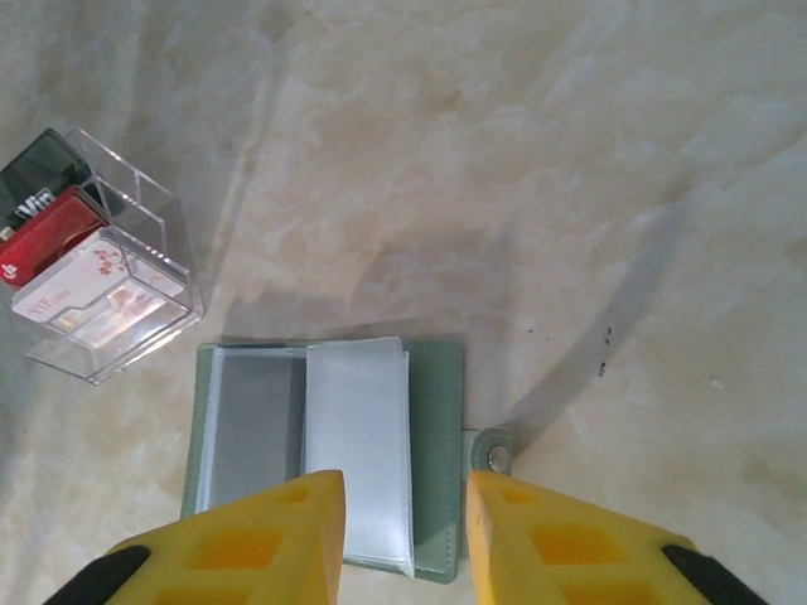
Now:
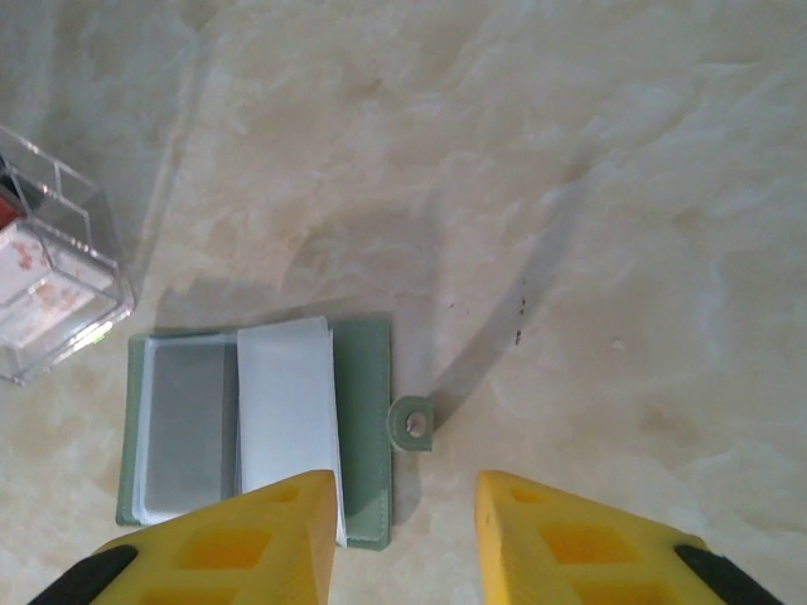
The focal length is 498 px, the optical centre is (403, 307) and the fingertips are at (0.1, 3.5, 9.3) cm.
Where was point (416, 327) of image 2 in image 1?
[491, 351]
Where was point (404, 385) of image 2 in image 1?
[476, 412]
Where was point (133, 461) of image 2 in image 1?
[197, 468]
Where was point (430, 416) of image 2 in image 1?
[510, 450]
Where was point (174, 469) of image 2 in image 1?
[237, 478]
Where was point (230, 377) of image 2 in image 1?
[296, 391]
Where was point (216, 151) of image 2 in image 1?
[289, 162]
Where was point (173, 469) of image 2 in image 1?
[236, 478]
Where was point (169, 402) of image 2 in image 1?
[235, 412]
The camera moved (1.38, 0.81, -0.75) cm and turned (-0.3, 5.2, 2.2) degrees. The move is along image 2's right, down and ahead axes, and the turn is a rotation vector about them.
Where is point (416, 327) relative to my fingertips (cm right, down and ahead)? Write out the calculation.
In image 1: (491, 351)
Lens distortion: small
Corrected for the turn = (491, 351) rotated by (0.3, -5.2, -2.2) degrees = (447, 345)
Shift in x = 447 − 416 = 31 px
Pixels from centre = 447 − 403 = 44 px
Depth = (focal length × move right − pixels from centre × move ahead) / shift = (498 × 1.38 − 44 × (-0.75)) / 31 = (687.24 − (-33)) / 31 = 720.24 / 31 = 23.2 cm
Right of the camera = (x − centre x) × depth / focal length = (416 − 403) × 23.2 / 498 = 0.6 cm
Down from the camera = (y − centre y) × depth / focal length = (327 − 307) × 23.2 / 498 = 0.9 cm
From the fingertips = (right, down, depth) − fingertips = (0.6, 0.9, 23.2) − (0.1, 3.5, 9.3) = (0.5, -2.6, 13.9) cm
If I closed now, would that point be between the fingertips? no
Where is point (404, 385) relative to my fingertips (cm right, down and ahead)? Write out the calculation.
In image 1: (476, 412)
Lens distortion: small
Corrected for the turn = (476, 412) rotated by (0.3, -5.2, -2.2) degrees = (434, 406)
Shift in x = 434 − 404 = 30 px
Pixels from centre = 434 − 403 = 31 px
Depth = (focal length × move right − pixels from centre × move ahead) / shift = (498 × 1.38 − 31 × (-0.75)) / 30 = (687.24 − (-23.25)) / 30 = 710.49 / 30 = 23.7 cm
Right of the camera = (x − centre x) × depth / focal length = (404 − 403) × 23.7 / 498 = 0.0 cm
Down from the camera = (y − centre y) × depth / focal length = (385 − 307) × 23.7 / 498 = 3.7 cm
From the fingertips = (right, down, depth) − fingertips = (0.0, 3.7, 23.7) − (0.1, 3.5, 9.3) = (-0.1, 0.2, 14.4) cm
If I closed now, would that point be between the fingertips? no
